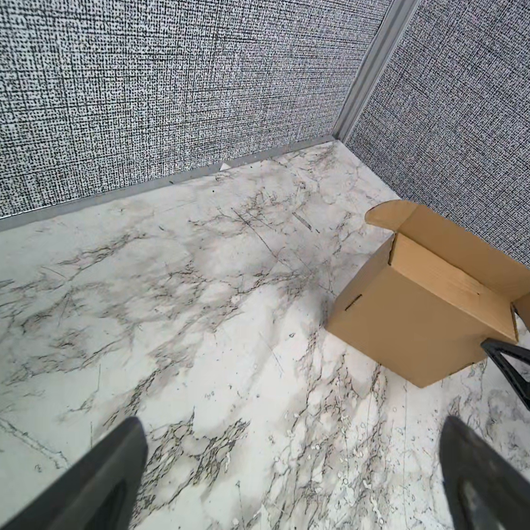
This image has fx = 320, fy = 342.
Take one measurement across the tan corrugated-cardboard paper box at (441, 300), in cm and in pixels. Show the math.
True size ≈ 18.9 cm
Edges: (398, 373), (480, 238)
Size in pixels = √((480 - 398)² + (373 - 238)²) = 158 px
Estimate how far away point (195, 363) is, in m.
0.332
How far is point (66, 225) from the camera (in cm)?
36.8
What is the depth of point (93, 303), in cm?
32.9
